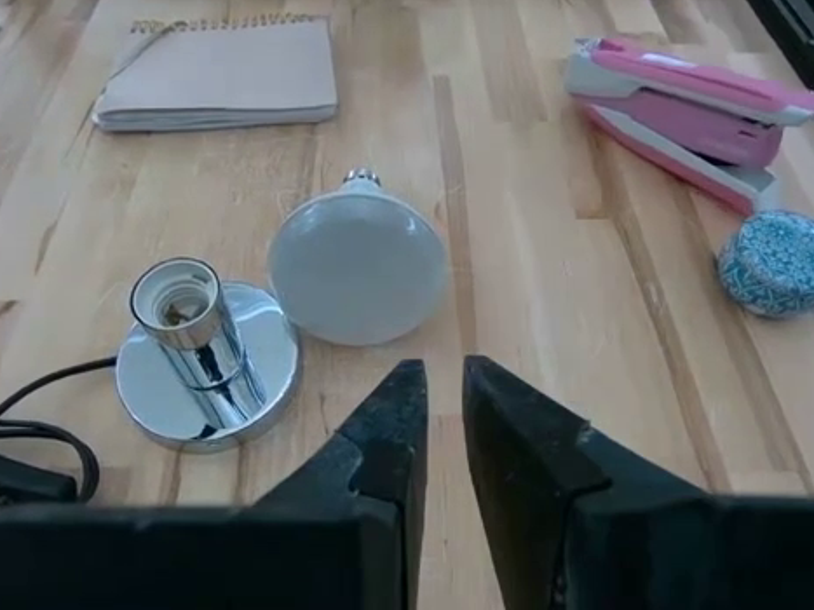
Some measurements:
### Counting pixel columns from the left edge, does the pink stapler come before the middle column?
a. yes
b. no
b.

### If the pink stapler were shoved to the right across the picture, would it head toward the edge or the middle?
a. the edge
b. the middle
a.

